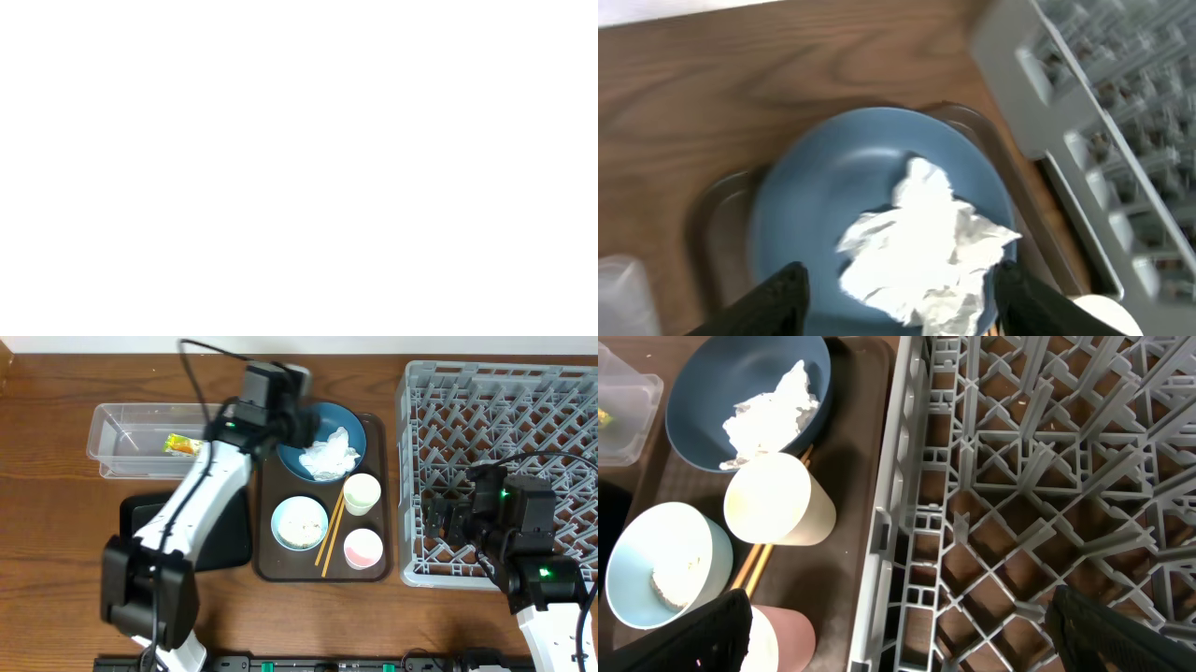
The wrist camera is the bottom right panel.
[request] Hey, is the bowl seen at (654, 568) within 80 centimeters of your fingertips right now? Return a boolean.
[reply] True
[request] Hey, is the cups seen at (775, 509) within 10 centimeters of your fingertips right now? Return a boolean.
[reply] False
